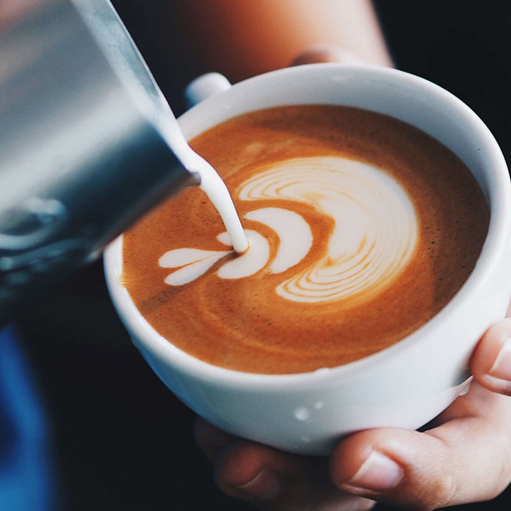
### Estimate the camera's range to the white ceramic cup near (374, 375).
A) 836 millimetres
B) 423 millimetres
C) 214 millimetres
C

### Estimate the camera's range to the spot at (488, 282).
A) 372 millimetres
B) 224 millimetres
B

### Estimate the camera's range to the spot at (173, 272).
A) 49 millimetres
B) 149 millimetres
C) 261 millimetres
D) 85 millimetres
C

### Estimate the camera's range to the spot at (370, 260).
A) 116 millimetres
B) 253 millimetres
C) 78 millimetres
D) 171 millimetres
B

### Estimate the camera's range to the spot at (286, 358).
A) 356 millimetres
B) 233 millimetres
B

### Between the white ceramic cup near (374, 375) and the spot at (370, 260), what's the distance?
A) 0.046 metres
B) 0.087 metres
A

